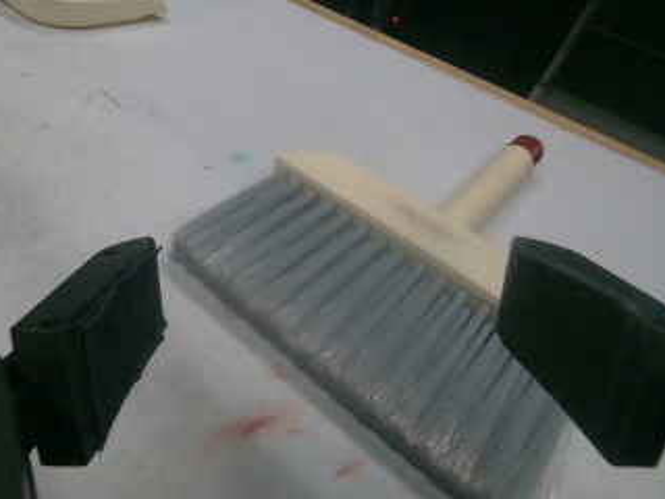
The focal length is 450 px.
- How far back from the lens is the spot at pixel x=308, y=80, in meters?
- The camera is 0.342 meters from the spot at pixel x=308, y=80.
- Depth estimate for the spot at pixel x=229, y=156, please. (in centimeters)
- The camera is 24.2 centimeters from the spot at pixel x=229, y=156.
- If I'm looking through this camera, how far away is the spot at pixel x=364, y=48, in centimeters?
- Roughly 42.6 centimeters.
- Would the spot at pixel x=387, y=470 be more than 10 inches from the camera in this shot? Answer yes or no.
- no
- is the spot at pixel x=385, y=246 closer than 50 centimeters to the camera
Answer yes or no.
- yes
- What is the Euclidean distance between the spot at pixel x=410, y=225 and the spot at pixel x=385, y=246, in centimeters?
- Around 1.4 centimeters.
